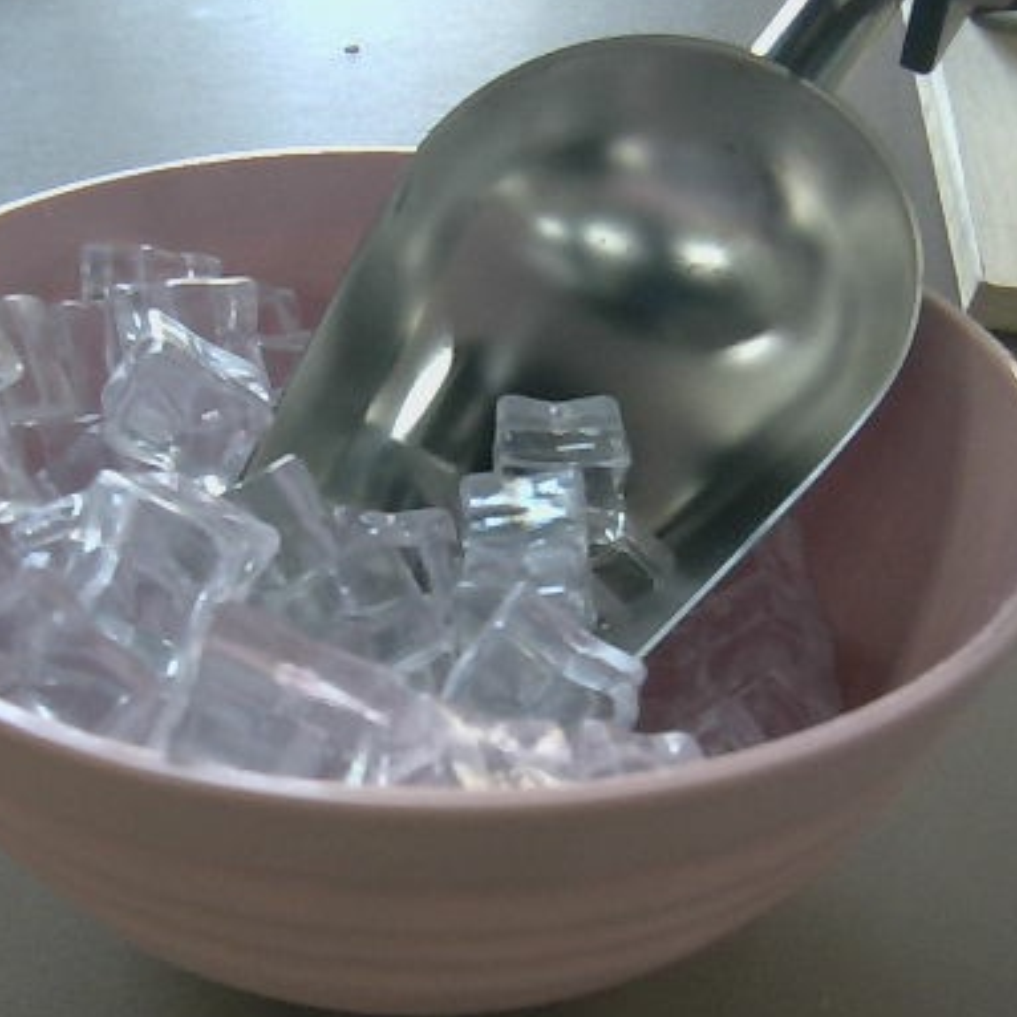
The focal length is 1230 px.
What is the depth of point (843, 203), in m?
0.22
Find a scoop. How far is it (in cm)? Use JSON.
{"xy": [651, 221], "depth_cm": 22.3}
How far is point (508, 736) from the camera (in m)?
0.16
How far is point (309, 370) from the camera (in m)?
0.23
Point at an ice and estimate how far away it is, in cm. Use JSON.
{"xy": [19, 638], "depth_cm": 17.2}
